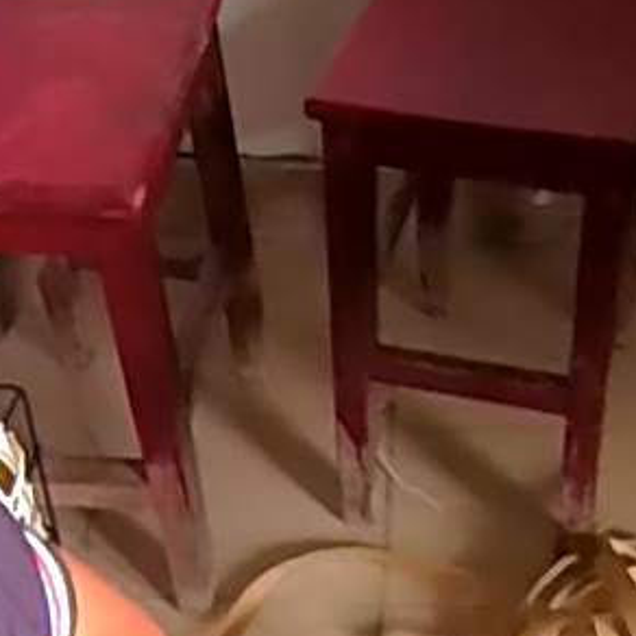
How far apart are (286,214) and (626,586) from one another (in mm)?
639

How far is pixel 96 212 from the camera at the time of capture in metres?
0.803

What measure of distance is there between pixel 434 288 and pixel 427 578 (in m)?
0.369

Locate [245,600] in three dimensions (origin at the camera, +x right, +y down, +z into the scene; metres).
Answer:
(-0.064, 0.250, 1.107)

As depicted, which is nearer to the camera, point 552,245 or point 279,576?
point 279,576

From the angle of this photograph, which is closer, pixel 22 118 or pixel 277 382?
pixel 22 118

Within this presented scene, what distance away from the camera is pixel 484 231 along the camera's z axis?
1.533 m

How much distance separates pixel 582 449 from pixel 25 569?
0.797 meters

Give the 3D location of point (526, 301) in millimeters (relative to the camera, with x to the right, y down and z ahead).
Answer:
(231, -18, 1365)

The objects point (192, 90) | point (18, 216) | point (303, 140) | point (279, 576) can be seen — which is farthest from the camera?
point (303, 140)

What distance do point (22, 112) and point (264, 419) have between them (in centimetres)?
51.1

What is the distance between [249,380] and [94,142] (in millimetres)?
499

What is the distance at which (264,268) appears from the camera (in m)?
1.494

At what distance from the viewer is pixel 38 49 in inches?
36.82

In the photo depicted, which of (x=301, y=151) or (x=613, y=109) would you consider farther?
(x=301, y=151)

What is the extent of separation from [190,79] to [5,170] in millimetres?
154

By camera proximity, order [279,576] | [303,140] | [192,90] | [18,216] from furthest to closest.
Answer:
[303,140], [279,576], [192,90], [18,216]

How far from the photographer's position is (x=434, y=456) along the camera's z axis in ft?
3.992

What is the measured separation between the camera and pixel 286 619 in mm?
1096

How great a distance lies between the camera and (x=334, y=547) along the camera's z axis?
1118mm

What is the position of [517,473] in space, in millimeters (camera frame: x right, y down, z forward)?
(193, 151, 1195)

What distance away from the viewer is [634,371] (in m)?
1.407

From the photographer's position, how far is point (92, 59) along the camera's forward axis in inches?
35.53
